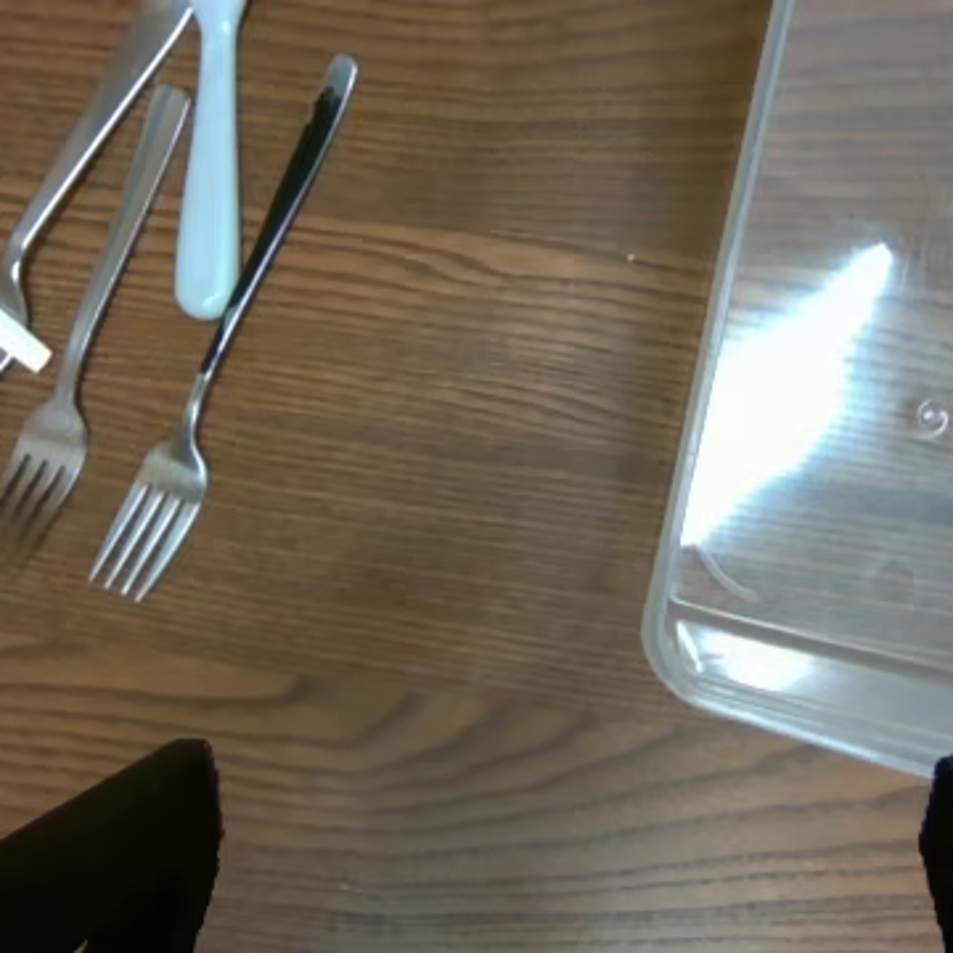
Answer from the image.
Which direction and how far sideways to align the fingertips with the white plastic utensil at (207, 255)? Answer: Left by 0.129 m.
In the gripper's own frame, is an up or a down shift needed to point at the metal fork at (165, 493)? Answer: Down.
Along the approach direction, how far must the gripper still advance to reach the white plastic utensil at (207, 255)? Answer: ~0.232 m.
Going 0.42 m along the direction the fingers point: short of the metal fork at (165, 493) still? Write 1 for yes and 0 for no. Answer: 0
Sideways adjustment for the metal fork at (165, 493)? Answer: Left by 0.144 m.
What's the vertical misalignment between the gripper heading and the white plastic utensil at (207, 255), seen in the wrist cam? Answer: Up by 0.011 m.
